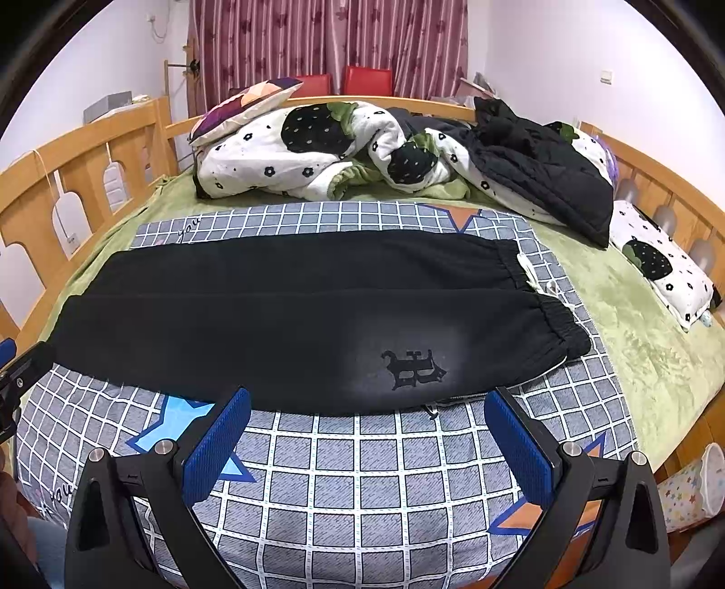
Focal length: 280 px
the point at <388, 517> → the checked blanket seen at <363, 476> length ... 49 mm
depth to the black sweatpants seen at <290, 326> ... 329 mm
the checked blanket seen at <363, 476> vs the point at <490, 244> closest ... The checked blanket seen at <363, 476>
camera-to-point at <388, 517> distance ... 201 mm
distance between the point at <461, 461> and the black sweatpants seen at <290, 326> ... 245 mm
the point at <531, 424> distance from viewpoint ... 80 mm
point-to-point distance the point at <490, 244>–the point at <203, 374> ... 516 mm
